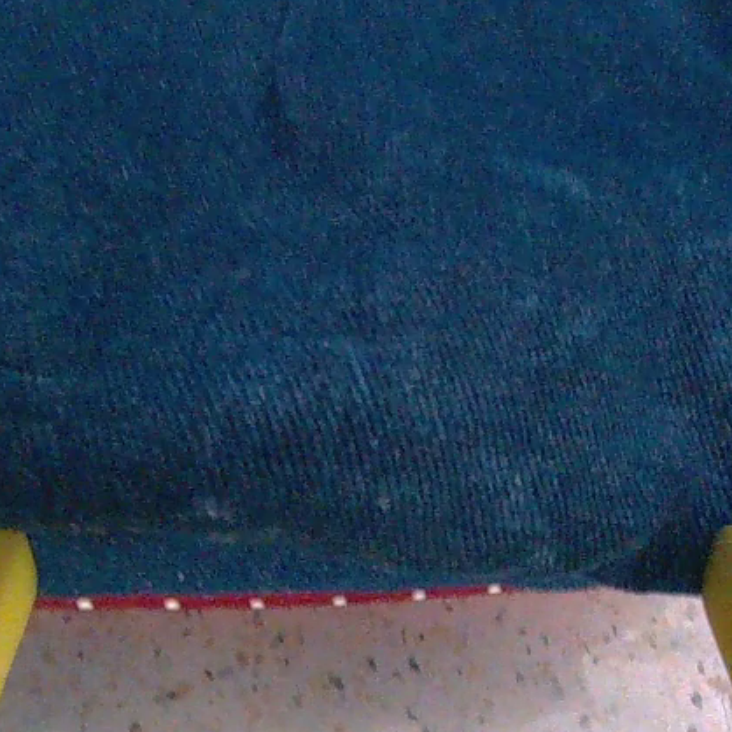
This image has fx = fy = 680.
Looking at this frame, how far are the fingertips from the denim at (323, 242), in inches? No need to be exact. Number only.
2
